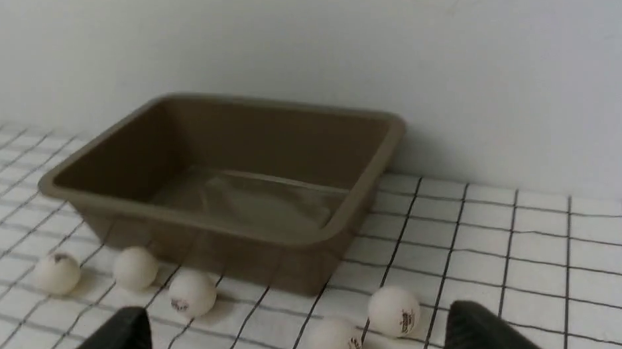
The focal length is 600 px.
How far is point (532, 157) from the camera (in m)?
0.589
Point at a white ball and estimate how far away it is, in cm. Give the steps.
Position in the image: (392, 306)
Opposite edges: (368, 312), (420, 312)
Span in the image = 420 − 368 = 52 px
Actual span ≈ 4.0 cm
Depth = focal length × actual span ÷ span in the image = 600 × 4.0 ÷ 52 = 46.2 cm
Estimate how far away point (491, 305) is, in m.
0.493
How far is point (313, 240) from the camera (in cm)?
45.3
